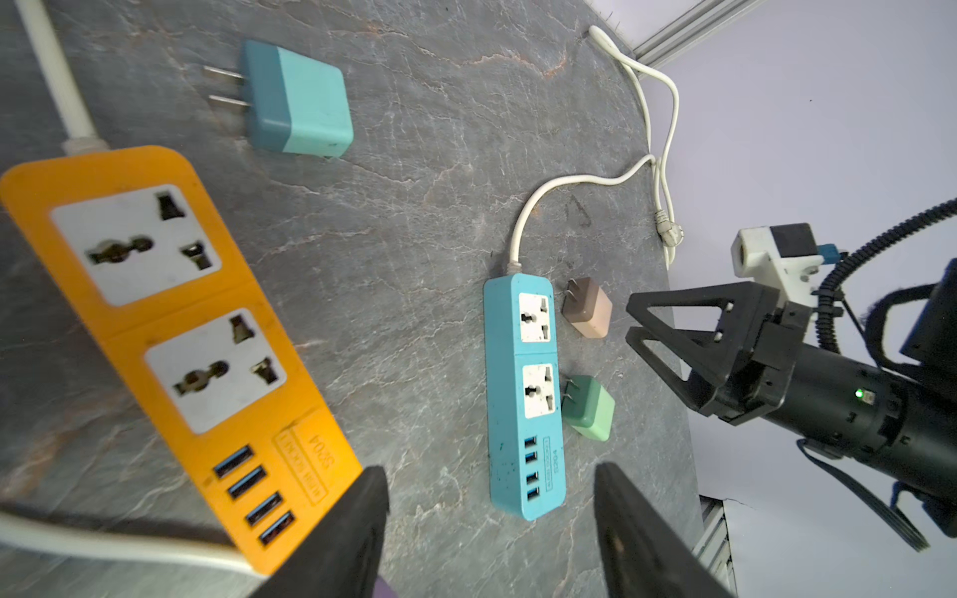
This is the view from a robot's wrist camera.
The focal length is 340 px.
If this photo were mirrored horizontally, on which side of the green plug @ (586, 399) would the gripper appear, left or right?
right

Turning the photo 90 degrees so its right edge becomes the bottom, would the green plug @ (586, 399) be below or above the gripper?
below

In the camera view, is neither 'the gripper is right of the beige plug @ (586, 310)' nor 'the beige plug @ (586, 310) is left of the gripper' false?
no

